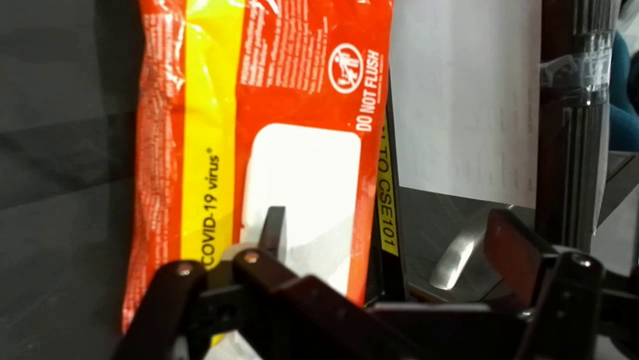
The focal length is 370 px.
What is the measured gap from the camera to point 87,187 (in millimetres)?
171

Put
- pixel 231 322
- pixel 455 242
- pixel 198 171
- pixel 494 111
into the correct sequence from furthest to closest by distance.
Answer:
1. pixel 455 242
2. pixel 494 111
3. pixel 198 171
4. pixel 231 322

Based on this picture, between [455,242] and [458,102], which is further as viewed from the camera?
[455,242]

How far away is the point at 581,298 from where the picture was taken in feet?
0.294

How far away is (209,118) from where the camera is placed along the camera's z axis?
152mm

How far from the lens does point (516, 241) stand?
13.7cm

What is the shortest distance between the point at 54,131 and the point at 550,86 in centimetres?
27.2

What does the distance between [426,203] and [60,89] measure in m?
0.366

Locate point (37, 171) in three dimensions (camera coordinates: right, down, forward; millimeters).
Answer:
(-123, -4, 159)

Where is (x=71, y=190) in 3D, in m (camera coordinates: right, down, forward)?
(-0.113, 0.005, 0.167)

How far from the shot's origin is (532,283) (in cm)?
12.8

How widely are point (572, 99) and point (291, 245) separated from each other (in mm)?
191

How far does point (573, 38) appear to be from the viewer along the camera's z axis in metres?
0.213

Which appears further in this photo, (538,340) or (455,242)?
(455,242)

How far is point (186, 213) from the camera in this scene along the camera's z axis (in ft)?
0.511

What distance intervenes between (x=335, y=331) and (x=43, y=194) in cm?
15.2

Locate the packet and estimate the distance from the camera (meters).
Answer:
[269,112], 0.165 meters

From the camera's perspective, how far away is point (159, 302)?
3.60 inches
